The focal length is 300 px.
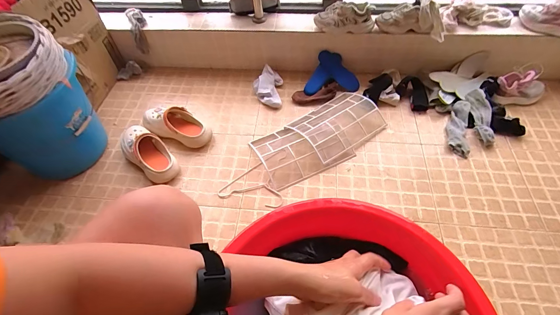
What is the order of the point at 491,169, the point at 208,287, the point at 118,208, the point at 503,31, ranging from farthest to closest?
1. the point at 503,31
2. the point at 491,169
3. the point at 118,208
4. the point at 208,287

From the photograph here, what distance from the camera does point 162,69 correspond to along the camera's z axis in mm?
1350

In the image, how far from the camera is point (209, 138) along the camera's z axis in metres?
1.12

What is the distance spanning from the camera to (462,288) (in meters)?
0.41

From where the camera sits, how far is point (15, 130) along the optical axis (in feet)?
2.66

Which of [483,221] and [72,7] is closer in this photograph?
[483,221]

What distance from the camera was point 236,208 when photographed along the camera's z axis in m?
0.97

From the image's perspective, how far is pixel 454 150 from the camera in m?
1.04

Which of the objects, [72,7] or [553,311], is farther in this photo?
[72,7]

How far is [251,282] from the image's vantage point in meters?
0.35

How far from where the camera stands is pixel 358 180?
1.02 meters

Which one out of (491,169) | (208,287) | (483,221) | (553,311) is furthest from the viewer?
(491,169)

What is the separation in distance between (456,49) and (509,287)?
33.87 inches

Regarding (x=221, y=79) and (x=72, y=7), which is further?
(x=221, y=79)

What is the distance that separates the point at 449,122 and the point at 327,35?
1.867 feet

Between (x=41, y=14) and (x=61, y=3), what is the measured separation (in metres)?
0.08

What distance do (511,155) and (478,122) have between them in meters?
0.15

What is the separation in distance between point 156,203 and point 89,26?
41.81 inches

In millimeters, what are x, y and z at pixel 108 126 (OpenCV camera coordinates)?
(-667, -121, 1168)

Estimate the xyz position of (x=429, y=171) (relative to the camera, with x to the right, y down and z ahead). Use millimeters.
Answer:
(506, 48, 1016)

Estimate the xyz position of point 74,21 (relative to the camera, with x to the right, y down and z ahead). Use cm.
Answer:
(-72.1, -47.6, 105.3)

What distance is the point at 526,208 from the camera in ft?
3.00

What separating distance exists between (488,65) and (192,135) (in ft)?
3.94
